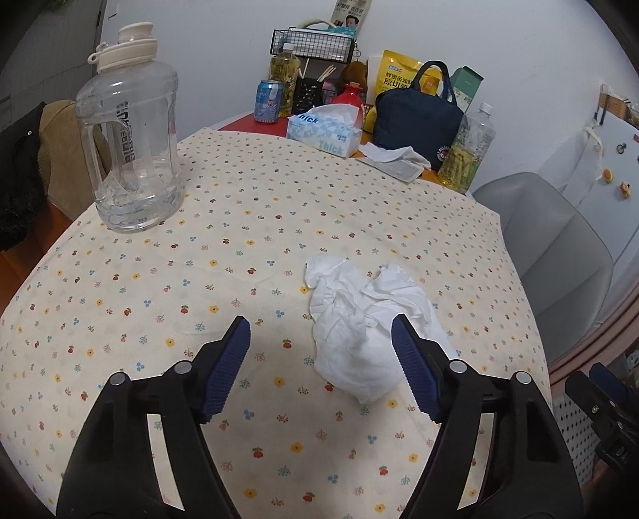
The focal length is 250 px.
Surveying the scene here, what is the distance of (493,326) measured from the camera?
0.761ft

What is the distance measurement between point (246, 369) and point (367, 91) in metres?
0.823

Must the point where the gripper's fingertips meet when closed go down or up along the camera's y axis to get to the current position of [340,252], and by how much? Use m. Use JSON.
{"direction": "up", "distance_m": 0.037}

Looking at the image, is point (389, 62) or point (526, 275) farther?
point (389, 62)

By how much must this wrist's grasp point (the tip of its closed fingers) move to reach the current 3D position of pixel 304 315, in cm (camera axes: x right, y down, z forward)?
(-1.2, 1.5, 7.2)

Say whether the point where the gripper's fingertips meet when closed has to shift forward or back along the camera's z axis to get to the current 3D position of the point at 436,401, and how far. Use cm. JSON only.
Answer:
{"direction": "back", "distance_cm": 7.0}

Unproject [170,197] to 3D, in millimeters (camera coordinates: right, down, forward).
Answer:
(-174, -68, 244)

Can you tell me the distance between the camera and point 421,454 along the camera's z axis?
0.421 ft

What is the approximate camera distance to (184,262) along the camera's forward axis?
21.0cm

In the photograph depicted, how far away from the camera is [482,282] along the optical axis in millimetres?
286

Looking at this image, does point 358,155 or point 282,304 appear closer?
point 282,304

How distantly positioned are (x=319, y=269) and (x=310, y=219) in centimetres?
10.0

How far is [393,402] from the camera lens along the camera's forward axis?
0.522 feet

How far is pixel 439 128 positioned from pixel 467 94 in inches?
13.69

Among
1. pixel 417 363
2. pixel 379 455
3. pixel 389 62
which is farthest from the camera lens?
pixel 389 62

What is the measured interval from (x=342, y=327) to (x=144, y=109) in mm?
258

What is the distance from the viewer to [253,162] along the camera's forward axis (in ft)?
1.236

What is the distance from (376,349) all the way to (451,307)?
0.116 m

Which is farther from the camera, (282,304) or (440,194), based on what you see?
(440,194)

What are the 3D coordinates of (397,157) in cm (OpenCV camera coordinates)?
(18.2, -22.5, 51.5)

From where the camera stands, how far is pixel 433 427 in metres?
0.145

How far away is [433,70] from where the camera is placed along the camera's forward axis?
1.654 ft

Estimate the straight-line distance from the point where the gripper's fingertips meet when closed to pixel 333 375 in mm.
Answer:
63

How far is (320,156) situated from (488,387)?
0.449 meters

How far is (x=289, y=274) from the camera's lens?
0.755 feet

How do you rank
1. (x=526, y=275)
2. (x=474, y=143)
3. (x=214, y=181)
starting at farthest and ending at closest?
(x=526, y=275), (x=474, y=143), (x=214, y=181)

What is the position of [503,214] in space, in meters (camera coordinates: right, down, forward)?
(0.478, -0.106, 0.500)
